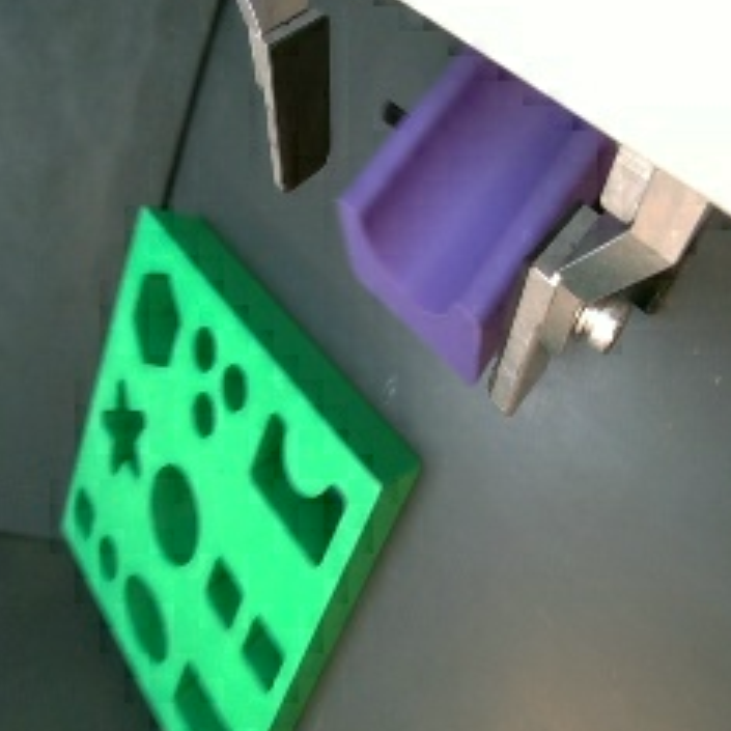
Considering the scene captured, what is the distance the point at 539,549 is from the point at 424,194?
0.524 ft

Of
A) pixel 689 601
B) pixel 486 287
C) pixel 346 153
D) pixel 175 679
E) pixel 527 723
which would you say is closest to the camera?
pixel 486 287

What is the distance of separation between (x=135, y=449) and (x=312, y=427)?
0.20 metres

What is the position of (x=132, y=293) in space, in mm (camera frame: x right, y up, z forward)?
(-168, 39, 348)

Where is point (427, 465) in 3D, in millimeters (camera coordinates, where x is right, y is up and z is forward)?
(36, -44, 286)

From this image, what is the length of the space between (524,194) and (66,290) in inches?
15.13

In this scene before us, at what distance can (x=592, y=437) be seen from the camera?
0.24 m

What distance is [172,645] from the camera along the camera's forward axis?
0.34 meters

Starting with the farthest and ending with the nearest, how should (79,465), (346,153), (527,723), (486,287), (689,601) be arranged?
(79,465) > (346,153) > (527,723) > (689,601) > (486,287)

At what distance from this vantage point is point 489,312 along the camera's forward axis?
0.14 meters

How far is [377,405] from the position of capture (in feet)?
0.99

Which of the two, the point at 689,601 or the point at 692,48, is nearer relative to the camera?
the point at 692,48

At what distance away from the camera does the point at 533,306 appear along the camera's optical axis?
0.363 ft

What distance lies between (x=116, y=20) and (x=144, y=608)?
328 mm

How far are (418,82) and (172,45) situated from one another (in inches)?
7.69

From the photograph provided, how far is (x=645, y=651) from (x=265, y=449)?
8.41 inches

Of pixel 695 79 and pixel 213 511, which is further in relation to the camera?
pixel 213 511

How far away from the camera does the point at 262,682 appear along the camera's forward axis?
0.30 meters

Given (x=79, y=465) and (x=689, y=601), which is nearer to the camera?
(x=689, y=601)

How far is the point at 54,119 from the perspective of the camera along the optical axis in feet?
1.16

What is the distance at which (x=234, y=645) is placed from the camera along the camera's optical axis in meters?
0.31

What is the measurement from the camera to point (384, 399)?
300 millimetres

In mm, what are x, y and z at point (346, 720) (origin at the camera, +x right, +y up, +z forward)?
(-12, -178, 325)
